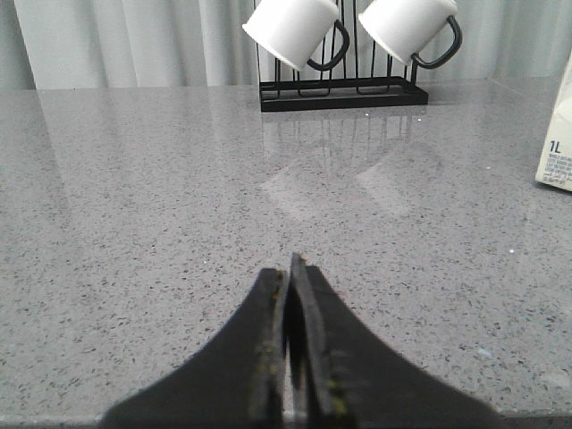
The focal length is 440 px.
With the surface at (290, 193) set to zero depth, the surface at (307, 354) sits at -11 inches.
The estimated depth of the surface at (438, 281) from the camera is 10 inches.
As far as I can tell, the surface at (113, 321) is 9 inches from the camera.
